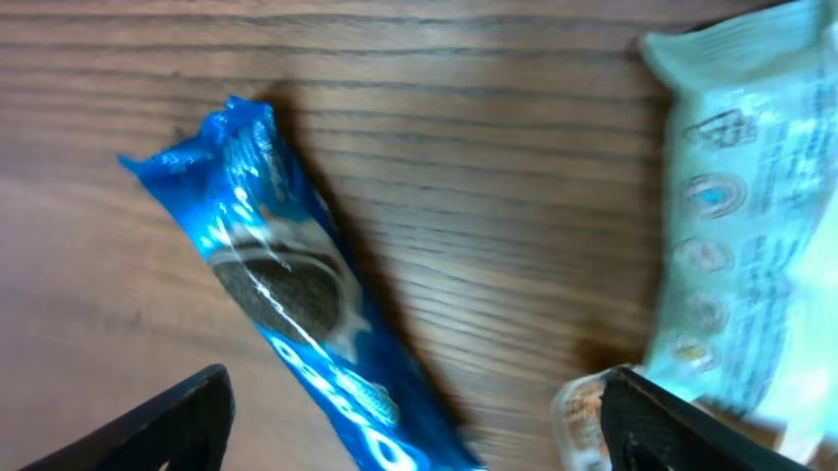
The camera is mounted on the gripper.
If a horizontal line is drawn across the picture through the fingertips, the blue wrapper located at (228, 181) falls above it.
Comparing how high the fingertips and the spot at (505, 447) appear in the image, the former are higher.
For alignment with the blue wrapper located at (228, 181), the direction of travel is left.
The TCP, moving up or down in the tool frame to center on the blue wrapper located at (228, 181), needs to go 1.2 in up.
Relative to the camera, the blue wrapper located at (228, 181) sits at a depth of 5.2 in.
